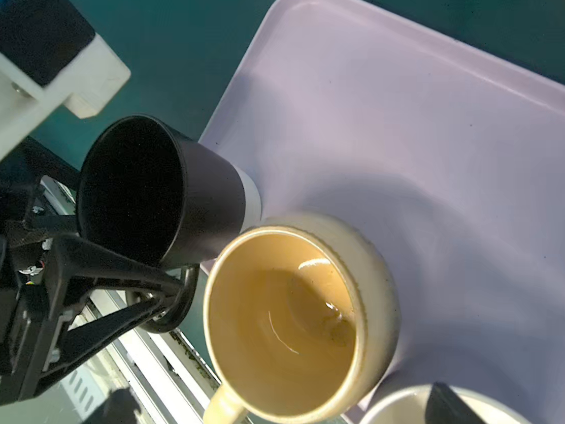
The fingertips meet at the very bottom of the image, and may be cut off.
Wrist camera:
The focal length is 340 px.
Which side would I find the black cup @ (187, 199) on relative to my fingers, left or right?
left
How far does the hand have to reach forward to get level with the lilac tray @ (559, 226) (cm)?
10.2 cm
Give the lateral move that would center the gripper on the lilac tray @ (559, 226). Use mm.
162 mm right
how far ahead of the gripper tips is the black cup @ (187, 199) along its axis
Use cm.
10.2 cm
